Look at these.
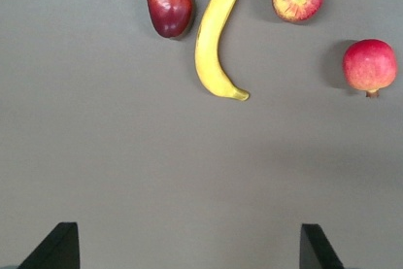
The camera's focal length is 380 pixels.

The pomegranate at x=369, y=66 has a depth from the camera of 532 millimetres.
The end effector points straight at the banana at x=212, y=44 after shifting 8 millimetres right and 113 millimetres up.
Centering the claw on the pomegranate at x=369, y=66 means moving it 232 millimetres right and 79 millimetres up.
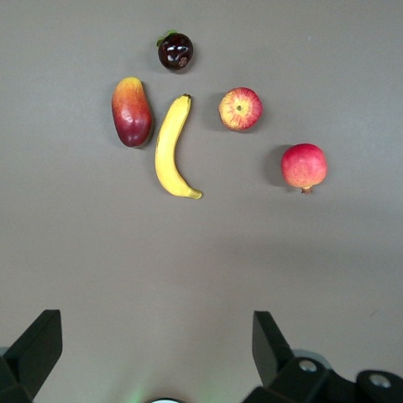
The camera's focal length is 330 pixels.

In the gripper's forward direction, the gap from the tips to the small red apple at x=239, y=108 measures 393 millimetres.
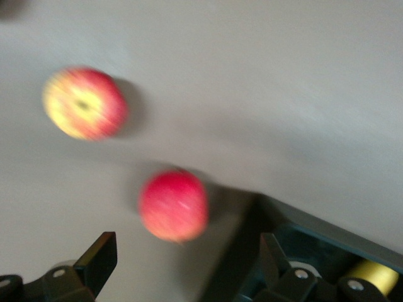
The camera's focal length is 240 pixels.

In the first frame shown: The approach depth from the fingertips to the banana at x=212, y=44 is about 427 millimetres.
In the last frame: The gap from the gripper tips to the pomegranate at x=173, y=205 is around 85 millimetres.
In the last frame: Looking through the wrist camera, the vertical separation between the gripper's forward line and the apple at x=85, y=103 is 103 millimetres up.
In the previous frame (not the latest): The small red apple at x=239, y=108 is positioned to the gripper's right.
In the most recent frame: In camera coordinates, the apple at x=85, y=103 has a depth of 228 millimetres.
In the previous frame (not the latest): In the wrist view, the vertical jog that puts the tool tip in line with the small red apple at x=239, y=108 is 188 millimetres up.
